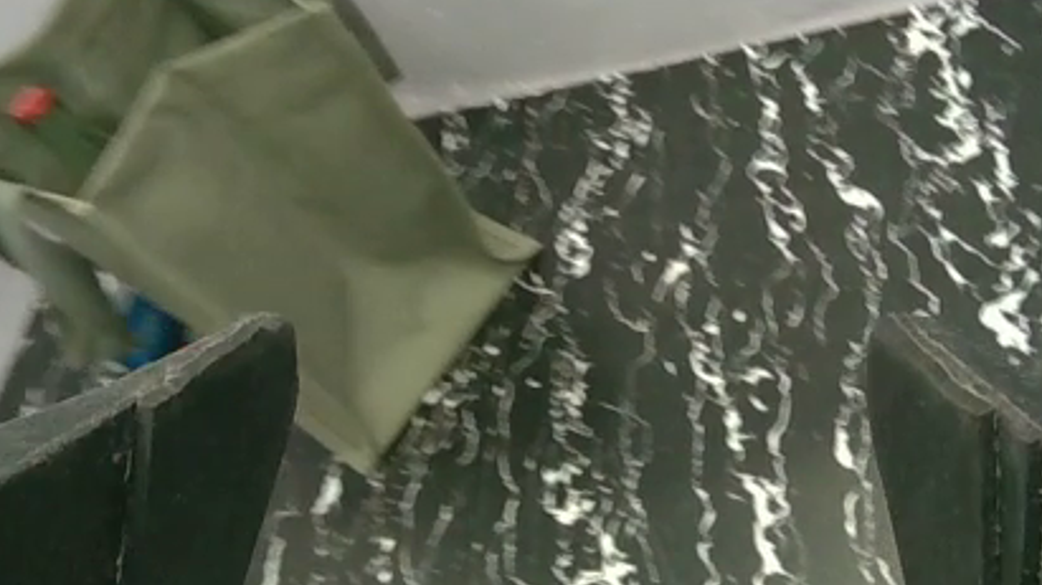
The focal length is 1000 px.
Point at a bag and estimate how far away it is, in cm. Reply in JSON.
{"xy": [247, 173], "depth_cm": 59.9}
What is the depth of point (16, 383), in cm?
89.5
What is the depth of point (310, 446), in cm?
73.2
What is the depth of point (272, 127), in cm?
59.7
